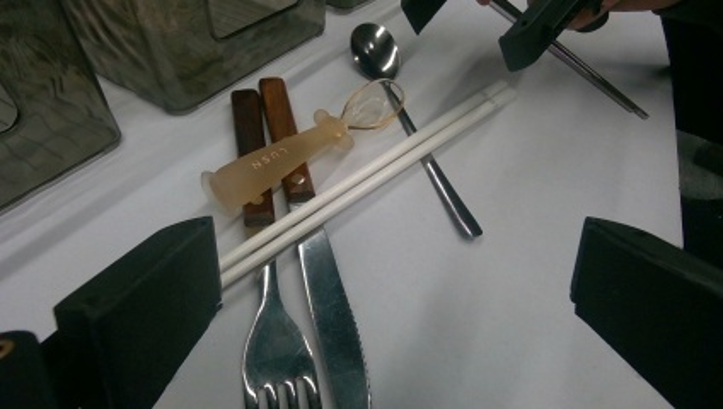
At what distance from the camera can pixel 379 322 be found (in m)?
0.14

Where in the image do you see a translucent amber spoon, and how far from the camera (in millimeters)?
(282, 157), 166 millimeters

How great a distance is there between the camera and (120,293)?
0.06 m

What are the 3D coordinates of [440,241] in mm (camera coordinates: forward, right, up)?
(174, 37, -17)

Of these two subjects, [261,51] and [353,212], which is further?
[261,51]

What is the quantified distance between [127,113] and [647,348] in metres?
0.24

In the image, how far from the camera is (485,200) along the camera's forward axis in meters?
0.20

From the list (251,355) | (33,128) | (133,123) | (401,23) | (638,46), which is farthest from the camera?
(638,46)

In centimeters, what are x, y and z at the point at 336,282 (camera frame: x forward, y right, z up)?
(15.0, -1.0, -3.1)

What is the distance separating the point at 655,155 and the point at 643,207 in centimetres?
5.7

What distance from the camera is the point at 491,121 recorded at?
0.24 metres

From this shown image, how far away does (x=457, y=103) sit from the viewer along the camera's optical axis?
0.25 meters

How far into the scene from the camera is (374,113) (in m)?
0.23

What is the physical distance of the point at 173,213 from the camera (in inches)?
6.57

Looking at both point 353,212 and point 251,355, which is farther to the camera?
point 353,212

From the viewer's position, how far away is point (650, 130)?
0.26 m

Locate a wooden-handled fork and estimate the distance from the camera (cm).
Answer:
(278, 339), 13.3 cm

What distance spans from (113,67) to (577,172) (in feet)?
0.91

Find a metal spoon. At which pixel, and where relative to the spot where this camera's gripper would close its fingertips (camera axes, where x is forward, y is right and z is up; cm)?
[427,161], offset (9.4, 2.7, 3.2)

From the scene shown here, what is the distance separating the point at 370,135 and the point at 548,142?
114 millimetres
